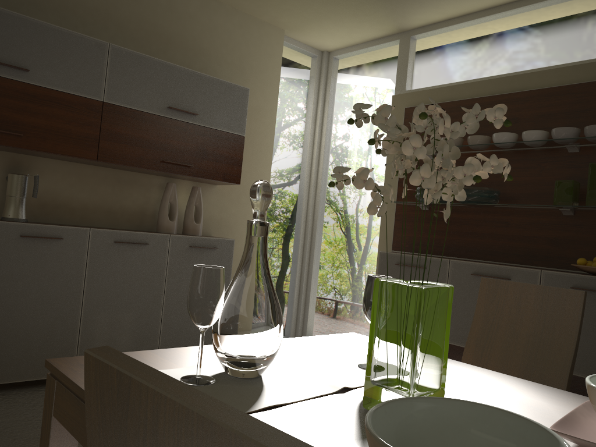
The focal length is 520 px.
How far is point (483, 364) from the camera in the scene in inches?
69.9

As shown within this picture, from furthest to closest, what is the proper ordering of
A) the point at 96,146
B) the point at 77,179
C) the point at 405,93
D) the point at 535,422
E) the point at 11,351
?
the point at 405,93 → the point at 77,179 → the point at 96,146 → the point at 11,351 → the point at 535,422

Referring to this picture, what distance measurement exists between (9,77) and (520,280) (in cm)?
328

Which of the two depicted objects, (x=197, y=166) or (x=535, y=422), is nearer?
(x=535, y=422)

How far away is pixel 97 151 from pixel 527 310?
2.76 metres

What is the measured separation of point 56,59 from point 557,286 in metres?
3.31

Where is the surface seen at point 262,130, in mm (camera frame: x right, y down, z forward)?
(-322, -853, 4714)

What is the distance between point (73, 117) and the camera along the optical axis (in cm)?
327

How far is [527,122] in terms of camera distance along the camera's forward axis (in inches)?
141

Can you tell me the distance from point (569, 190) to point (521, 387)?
225 cm

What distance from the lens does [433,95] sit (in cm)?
420

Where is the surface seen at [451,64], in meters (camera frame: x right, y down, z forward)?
(1.26, -1.30, 4.24)

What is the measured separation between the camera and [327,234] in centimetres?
512

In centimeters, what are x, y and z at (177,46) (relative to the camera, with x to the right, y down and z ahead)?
(-96, -140, 410)

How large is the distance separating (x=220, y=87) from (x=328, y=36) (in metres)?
1.46

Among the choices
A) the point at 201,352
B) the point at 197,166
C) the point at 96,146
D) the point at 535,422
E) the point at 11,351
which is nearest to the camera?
the point at 535,422

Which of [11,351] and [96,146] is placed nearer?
[11,351]

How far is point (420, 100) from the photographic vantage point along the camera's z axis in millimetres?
4294

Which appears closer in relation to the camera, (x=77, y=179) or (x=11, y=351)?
(x=11, y=351)

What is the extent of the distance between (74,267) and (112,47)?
1466mm

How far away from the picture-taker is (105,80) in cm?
339

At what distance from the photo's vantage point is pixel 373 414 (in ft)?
2.13

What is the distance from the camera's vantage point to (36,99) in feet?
10.2
